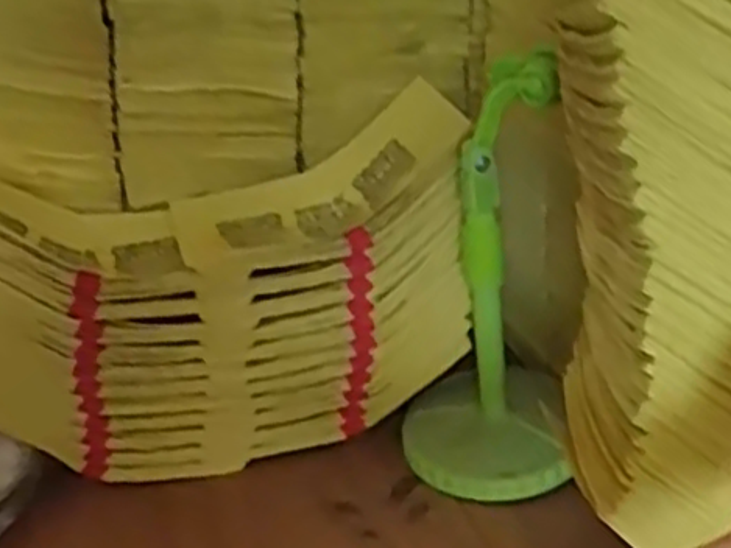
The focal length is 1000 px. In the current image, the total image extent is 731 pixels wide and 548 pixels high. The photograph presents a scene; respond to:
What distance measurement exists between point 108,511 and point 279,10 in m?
0.366

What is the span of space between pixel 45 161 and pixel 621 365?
0.429 m

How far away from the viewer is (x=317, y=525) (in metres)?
0.603

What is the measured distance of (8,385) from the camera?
23.81 inches

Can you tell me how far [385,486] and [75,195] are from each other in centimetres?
29.3

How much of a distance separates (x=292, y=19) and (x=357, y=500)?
13.63 inches

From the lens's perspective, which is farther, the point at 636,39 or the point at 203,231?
the point at 203,231

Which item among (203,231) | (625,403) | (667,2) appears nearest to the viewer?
(667,2)

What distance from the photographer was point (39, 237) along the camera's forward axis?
0.665m

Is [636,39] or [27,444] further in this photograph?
[27,444]

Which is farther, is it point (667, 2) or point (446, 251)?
point (446, 251)

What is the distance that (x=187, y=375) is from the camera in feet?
2.028

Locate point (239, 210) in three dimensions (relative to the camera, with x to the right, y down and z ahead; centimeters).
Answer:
(-8.8, -4.4, 69.6)

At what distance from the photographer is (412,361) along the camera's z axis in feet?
2.128

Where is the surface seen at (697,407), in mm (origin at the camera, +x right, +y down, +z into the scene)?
(151, 61, 453)

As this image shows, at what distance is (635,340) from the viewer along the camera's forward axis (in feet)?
1.471

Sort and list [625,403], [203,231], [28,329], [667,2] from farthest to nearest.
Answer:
1. [203,231]
2. [28,329]
3. [625,403]
4. [667,2]

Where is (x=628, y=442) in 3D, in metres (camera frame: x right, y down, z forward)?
(0.124, 0.079, 0.468)

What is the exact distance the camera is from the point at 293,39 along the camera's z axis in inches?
28.49

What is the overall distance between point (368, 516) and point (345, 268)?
0.153 metres

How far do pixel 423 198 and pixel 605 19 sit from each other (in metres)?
0.229

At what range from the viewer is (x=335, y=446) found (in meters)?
0.671

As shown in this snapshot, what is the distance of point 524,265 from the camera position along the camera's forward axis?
722 mm
